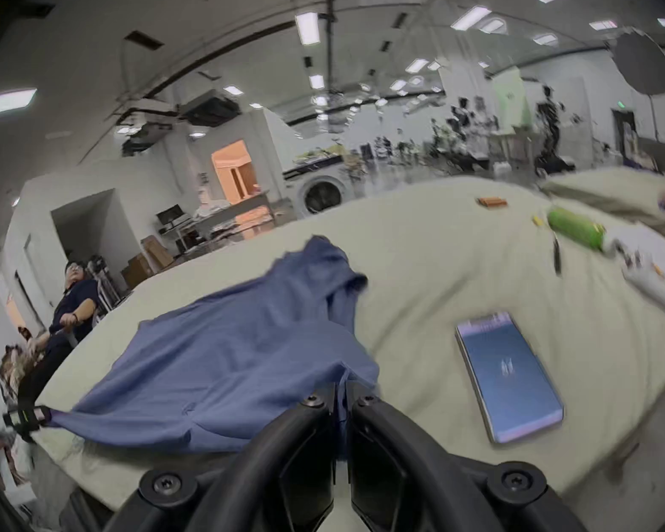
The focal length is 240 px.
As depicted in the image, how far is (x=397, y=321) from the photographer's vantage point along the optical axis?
0.317m

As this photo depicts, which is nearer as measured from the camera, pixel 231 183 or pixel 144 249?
pixel 144 249

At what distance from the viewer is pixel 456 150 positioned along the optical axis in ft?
14.838

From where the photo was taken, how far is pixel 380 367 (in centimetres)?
25.7

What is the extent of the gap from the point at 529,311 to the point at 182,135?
309.92 inches

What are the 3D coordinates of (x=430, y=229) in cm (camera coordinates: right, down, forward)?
(24.2, -9.3, 56.4)

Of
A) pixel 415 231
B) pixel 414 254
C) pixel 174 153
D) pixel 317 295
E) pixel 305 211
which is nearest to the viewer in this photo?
pixel 317 295

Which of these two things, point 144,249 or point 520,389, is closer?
point 520,389

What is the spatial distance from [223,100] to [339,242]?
6653mm

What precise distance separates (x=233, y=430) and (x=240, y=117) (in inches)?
306.52

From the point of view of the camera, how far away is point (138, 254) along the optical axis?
447.4 cm

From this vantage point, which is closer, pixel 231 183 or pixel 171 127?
pixel 171 127

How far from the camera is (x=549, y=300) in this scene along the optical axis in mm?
233

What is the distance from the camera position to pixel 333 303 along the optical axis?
37.7 cm

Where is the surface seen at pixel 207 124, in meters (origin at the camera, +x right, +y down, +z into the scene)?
(-3.512, -3.976, 5.492)

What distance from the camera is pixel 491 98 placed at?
15.748 ft

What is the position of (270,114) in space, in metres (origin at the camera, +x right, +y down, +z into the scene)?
(-1.915, -4.612, 6.327)

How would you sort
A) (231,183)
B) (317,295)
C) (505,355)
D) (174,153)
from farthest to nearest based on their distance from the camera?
1. (231,183)
2. (174,153)
3. (317,295)
4. (505,355)

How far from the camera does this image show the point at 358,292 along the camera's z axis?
0.410m

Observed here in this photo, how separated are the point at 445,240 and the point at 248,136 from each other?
7.362m

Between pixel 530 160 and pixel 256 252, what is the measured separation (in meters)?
5.685

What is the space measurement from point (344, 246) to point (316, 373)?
48.3 centimetres

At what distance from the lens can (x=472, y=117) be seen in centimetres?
360.3
